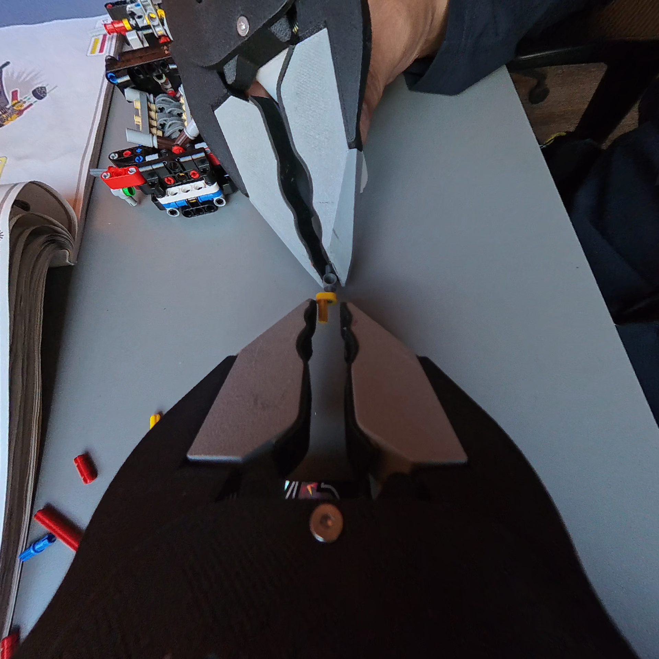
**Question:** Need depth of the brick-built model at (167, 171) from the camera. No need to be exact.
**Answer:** 17 centimeters

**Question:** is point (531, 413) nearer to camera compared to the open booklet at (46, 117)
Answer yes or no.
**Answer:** yes

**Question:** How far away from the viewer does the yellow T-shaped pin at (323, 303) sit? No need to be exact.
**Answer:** 14 centimeters

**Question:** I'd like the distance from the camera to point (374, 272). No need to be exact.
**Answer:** 17 centimeters

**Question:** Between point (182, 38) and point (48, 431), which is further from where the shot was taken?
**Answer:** point (48, 431)

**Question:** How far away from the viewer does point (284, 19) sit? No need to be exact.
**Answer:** 11 centimeters

